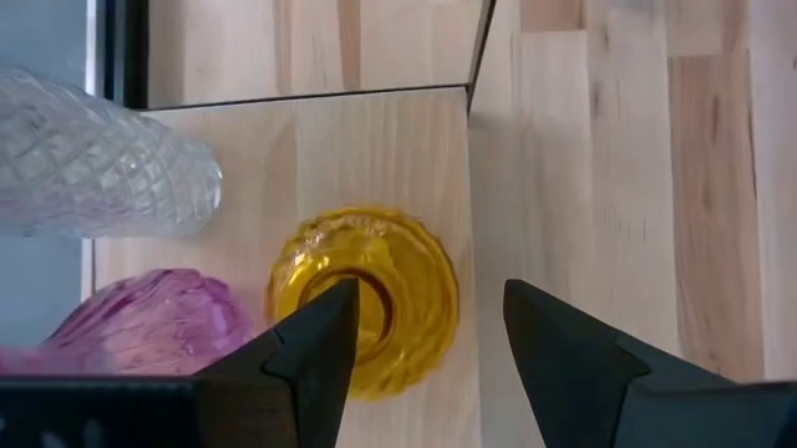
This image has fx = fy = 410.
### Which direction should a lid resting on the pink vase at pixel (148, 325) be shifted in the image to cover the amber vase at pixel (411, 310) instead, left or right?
Right

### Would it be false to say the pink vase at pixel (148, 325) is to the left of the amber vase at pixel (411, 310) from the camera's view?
No

